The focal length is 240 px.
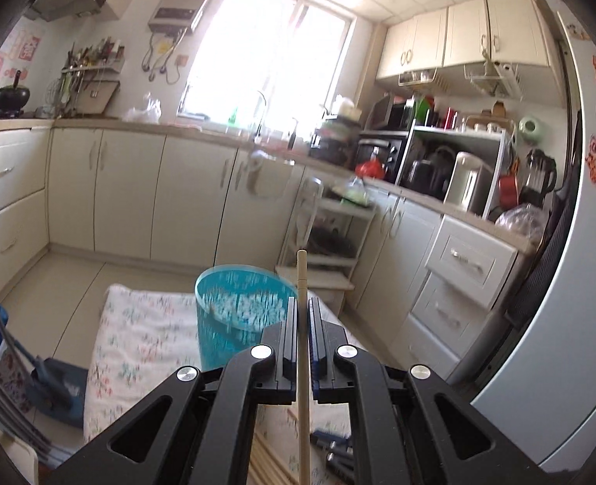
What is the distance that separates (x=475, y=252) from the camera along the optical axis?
0.650 m

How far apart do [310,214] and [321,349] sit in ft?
3.593

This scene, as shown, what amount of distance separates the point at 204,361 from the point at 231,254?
1084mm

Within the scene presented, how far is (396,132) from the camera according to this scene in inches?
54.22

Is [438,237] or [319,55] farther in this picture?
[319,55]

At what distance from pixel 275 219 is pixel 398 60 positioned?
1550 mm

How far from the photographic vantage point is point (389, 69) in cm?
142.9

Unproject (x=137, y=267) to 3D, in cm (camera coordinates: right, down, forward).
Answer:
(-91.9, 13.9, 114.3)

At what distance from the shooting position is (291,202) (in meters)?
1.301

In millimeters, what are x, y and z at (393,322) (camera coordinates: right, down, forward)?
(453, 378, 1029)

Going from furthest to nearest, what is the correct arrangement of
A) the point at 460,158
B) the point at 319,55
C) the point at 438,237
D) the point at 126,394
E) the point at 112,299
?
the point at 319,55, the point at 460,158, the point at 438,237, the point at 112,299, the point at 126,394

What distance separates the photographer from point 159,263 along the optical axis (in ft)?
3.885

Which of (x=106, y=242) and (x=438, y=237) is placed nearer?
(x=438, y=237)

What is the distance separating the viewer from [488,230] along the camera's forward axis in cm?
63.1

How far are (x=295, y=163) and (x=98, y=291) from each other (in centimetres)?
122.9

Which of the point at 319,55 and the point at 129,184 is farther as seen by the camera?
the point at 319,55

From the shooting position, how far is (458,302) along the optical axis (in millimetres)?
734

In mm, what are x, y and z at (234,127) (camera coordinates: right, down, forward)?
(-459, -824, 1539)

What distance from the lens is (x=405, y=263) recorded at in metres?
1.025

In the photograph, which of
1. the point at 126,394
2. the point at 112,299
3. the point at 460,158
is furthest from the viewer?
the point at 460,158

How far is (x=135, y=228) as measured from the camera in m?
1.060

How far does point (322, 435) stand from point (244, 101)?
6.099 ft

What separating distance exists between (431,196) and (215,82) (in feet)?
5.355
